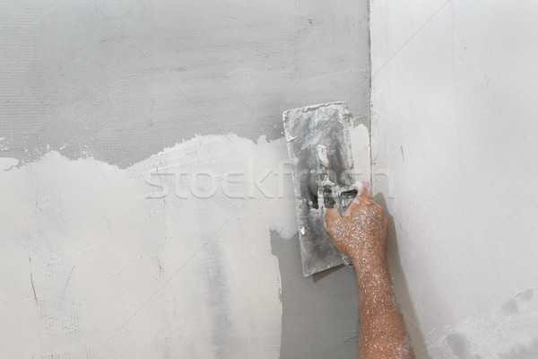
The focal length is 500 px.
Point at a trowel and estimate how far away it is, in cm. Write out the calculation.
Pixel: (324, 174)
Edge pixels: (318, 271), (331, 102)
Size in the image = √((331 - 318)² + (271 - 102)²) = 169 px
True size ≈ 27.0 cm
Depth = focal length × true size / size in the image = 500 × 27.0 / 169 = 79.9 cm
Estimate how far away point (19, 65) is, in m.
0.746
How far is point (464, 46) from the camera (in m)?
0.566
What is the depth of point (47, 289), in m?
0.746
